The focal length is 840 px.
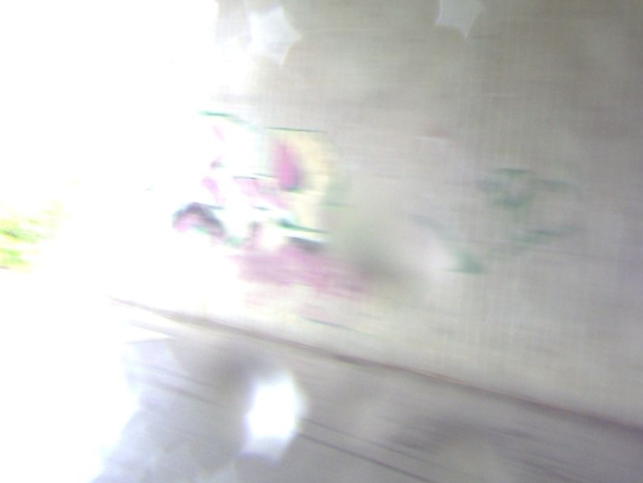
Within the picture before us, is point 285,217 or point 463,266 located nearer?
point 463,266

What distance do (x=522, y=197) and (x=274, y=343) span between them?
2.79 meters

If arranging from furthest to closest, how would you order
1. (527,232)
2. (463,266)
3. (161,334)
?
(161,334) > (463,266) > (527,232)

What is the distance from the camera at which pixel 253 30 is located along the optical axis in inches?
348

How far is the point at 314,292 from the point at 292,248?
48 centimetres

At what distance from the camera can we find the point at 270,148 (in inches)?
338

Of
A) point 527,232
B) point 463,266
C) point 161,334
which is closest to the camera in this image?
point 527,232

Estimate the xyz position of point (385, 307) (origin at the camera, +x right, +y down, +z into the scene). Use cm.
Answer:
(57, 56, 750)

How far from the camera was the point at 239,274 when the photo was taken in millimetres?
8792

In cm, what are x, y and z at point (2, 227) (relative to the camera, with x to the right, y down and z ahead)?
(-450, -20, 1356)

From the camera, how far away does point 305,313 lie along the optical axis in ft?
26.7

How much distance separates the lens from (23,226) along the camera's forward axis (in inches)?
532

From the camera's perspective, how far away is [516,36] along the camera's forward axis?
6.66 m

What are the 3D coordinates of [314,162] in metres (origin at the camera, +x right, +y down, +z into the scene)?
(-0.05, -0.72, 8.15)

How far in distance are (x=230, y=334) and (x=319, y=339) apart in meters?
0.90

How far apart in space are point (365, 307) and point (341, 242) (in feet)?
2.10

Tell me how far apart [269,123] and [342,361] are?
2.50 m

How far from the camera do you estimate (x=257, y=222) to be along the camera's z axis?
867 centimetres

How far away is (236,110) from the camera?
8966 mm

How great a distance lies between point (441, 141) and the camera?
280 inches

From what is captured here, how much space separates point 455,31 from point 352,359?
9.51 feet

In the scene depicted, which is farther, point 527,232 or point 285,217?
point 285,217
